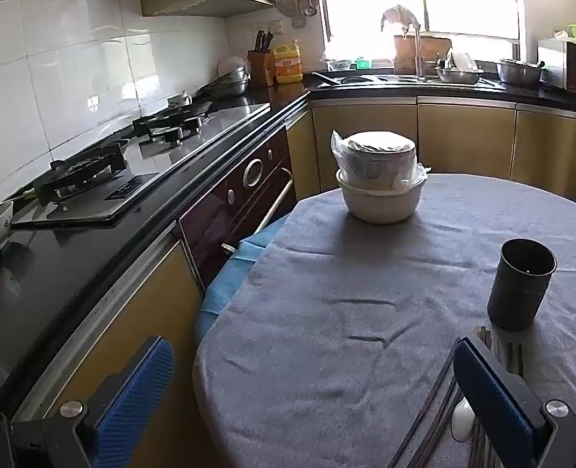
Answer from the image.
**how far away is point (401, 87) from point (386, 367)
(in meters)**
1.122m

**Point (524, 199) vs point (315, 66), which is nearer the lens?**
point (524, 199)

**What's farther from the viewpoint: point (386, 367) or point (381, 161)?**
point (381, 161)

**As seen in the photo, which lies farther from the camera: point (401, 87) or point (151, 128)?**
point (401, 87)

**Can you estimate how far point (381, 161) is from point (323, 278) in meters?**
0.233m

